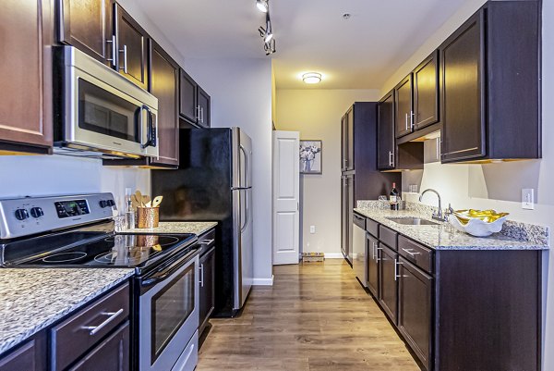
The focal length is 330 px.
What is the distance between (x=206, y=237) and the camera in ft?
8.73

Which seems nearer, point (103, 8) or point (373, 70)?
point (103, 8)

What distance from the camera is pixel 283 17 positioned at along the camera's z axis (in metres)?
2.92

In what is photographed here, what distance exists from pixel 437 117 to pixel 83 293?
258 cm

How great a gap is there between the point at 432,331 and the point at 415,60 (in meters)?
3.03

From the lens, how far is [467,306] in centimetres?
192

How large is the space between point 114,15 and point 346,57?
280cm

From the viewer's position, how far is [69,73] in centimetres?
139

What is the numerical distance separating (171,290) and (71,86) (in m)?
1.10

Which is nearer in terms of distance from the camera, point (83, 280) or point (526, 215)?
point (83, 280)

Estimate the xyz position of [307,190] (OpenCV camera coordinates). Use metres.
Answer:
(0.51, 0.08, 5.39)

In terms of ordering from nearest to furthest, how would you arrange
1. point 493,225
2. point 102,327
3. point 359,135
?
point 102,327 < point 493,225 < point 359,135

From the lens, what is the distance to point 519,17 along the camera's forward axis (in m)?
1.91

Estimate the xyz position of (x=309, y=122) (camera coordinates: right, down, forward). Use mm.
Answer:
(541, -1036, 5398)

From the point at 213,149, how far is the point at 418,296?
201 cm

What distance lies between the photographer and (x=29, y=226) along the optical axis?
1520 mm

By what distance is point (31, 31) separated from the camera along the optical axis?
49.0 inches

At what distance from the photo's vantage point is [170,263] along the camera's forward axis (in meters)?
1.72

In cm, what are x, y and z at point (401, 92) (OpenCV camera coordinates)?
(129, -96, 340)

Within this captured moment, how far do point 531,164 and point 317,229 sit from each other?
3595 mm

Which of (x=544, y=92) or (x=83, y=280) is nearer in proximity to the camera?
(x=83, y=280)

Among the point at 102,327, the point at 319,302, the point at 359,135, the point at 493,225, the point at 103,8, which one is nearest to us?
the point at 102,327

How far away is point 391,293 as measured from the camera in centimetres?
276
